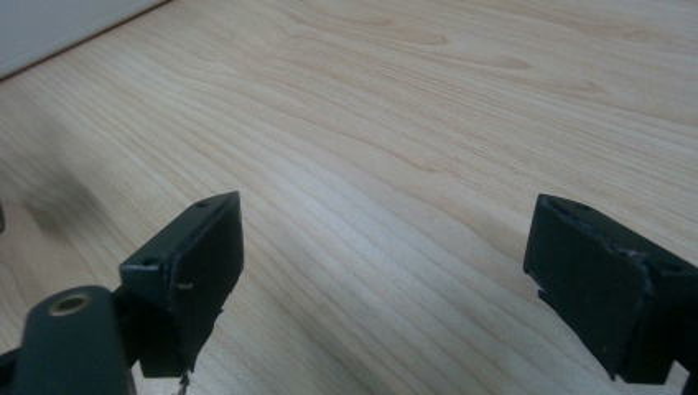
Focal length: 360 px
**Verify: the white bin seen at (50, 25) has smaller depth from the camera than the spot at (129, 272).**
no

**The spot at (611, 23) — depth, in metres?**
about 0.213 metres

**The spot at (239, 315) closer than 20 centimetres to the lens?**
yes

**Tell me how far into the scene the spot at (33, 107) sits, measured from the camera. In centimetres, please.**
about 20.9 centimetres

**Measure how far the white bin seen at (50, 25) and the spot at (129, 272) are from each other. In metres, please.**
about 0.265 metres

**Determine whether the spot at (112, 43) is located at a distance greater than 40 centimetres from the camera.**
no

